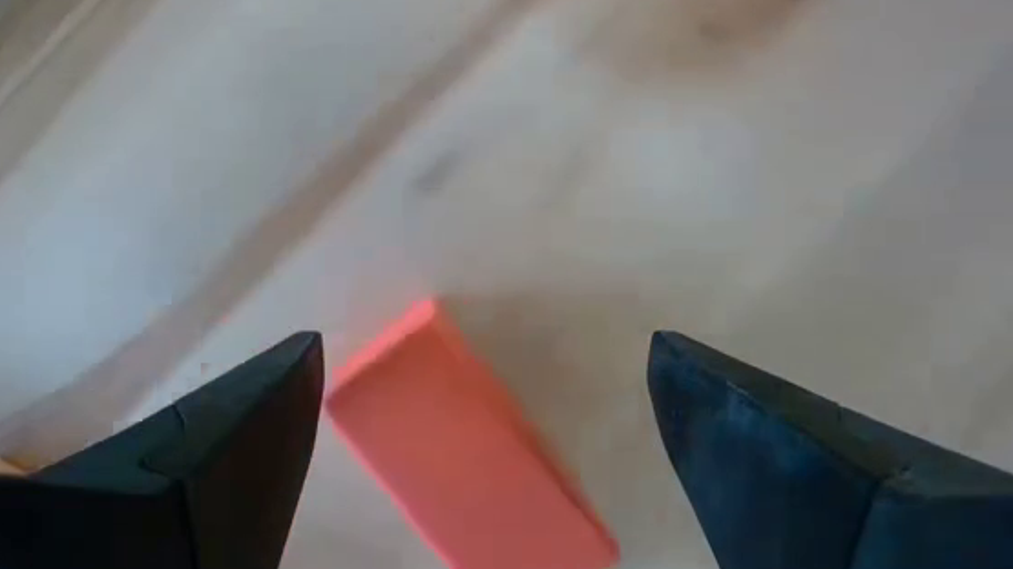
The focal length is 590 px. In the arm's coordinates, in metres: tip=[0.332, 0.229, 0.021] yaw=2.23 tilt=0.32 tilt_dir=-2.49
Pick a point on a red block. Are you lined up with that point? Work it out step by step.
Red block: pixel (424, 411)
Spot straight below the gripper: (481, 335)
Offset right in the picture ≈ -0.014 m
Offset up in the picture ≈ -0.015 m
Picture right, in the arm's axes = (cos(yaw), sin(yaw)) = (cos(2.23), sin(2.23)) = (-0.612, 0.790)
Picture up, in the arm's axes = (-sin(yaw), cos(yaw)) = (-0.790, -0.612)
Move = offset right · picture right + offset up · picture up = -0.014 · (-0.612, 0.790) + (-0.015) · (-0.790, -0.612) = (0.020, -0.002) m
Goal = tip + move = (0.332, 0.229) + (0.020, -0.002) = (0.352, 0.227) m
Distance to move = √(0.020² + (-0.002)²) = 0.02010 m
Lined up (within 0.02 m)? 0.02010 ≥ 0.02, so no
